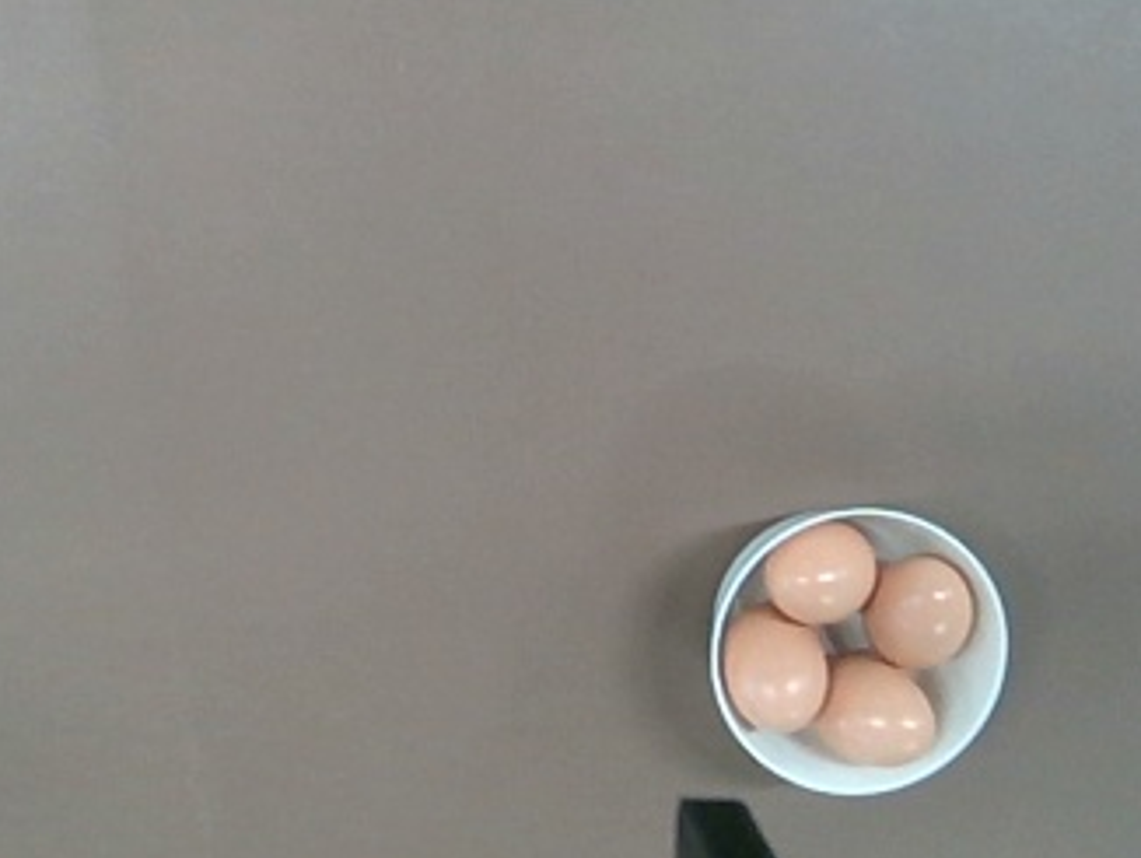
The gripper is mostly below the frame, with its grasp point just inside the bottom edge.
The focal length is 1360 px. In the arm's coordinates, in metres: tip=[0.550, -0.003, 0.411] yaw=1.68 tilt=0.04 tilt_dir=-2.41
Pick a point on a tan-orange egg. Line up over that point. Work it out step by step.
Tan-orange egg: pixel (880, 723)
Spot straight below the gripper: (366, 393)
Offset right in the picture ≈ 0.200 m
Offset up in the picture ≈ -0.125 m
Picture right, in the arm's axes = (cos(yaw), sin(yaw)) = (cos(1.68), sin(1.68)) = (-0.109, 0.994)
Picture up, in the arm's axes = (-sin(yaw), cos(yaw)) = (-0.994, -0.109)
Move = offset right · picture right + offset up · picture up = 0.200 · (-0.109, 0.994) + (-0.125) · (-0.994, -0.109) = (0.102, 0.212) m
Goal = tip + move = (0.550, -0.003) + (0.102, 0.212) = (0.652, 0.209) m
Length of the move = √(0.102² + 0.212²) = 0.235 m
Lined up to begin with (within 0.02 m)? 0.235 ≥ 0.02, so no
